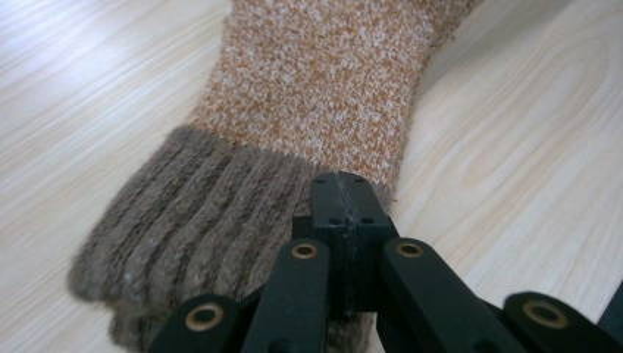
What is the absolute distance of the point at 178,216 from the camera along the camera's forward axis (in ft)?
0.317

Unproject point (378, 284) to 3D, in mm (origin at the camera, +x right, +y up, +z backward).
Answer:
(16, -26, -77)

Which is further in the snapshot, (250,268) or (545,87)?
(545,87)

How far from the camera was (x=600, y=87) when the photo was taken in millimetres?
161

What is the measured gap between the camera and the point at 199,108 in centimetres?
13.1

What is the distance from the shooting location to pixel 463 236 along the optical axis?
13.1 cm

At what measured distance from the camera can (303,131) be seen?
0.130 metres

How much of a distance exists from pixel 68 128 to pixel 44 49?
5.6cm

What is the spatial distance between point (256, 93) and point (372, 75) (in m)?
0.056

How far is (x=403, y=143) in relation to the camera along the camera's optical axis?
144mm

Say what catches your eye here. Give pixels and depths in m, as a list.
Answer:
- brown ribbed cuff (184, 221): 0.096 m

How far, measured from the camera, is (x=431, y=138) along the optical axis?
0.149 meters

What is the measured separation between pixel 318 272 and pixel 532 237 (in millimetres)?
113

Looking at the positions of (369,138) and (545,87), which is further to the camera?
(545,87)

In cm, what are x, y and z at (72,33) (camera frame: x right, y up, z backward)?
(-13.2, 7.9, -17.4)

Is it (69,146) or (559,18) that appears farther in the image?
(559,18)

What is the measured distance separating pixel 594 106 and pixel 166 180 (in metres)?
0.198

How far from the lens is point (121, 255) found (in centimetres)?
9.0
